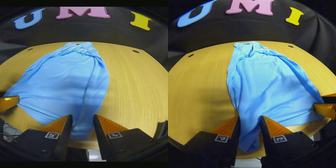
### Determine whether the surface at (x=126, y=80) is positioned farther from the camera than the table at (x=142, y=93).
Yes

### When you look at this picture and think about how far things are from the camera, which would you say is nearer, the surface at (x=139, y=95) or the surface at (x=82, y=39)? Reply in plain English.
Looking at the surface at (x=139, y=95) and the surface at (x=82, y=39), what sits nearer the lens is the surface at (x=139, y=95).

### I'd like the distance from the camera to the surface at (x=126, y=112). I need it in inches. Reply in plain English.
The estimated depth of the surface at (x=126, y=112) from the camera is 5.8 inches.

### Judging from the image, how far is the table at (x=142, y=93) from the surface at (x=82, y=39)? I need it in inches. Reply in plain English.
The direct distance between the table at (x=142, y=93) and the surface at (x=82, y=39) works out to 25.9 inches.

### Could you work out the distance between the surface at (x=61, y=109) and the surface at (x=126, y=80)? I need it in inches. Reply in plain English.
The estimated distance from the surface at (x=126, y=80) to the surface at (x=61, y=109) is 8.5 inches.

### Which of these two is further from the camera: the surface at (x=134, y=102), the surface at (x=106, y=46)? Reply in plain English.
Looking at the surface at (x=134, y=102) and the surface at (x=106, y=46), the one further back is the surface at (x=106, y=46).

### How far is the surface at (x=106, y=46) to the surface at (x=126, y=112)? I need it in inches. Reply in plain English.
Straight-line distance, the surface at (x=106, y=46) to the surface at (x=126, y=112): 19.3 inches.

### At what distance from the camera does the surface at (x=61, y=109) appear? I need it in inches. Reply in plain English.
The surface at (x=61, y=109) has a depth from the camera of 6.3 inches.

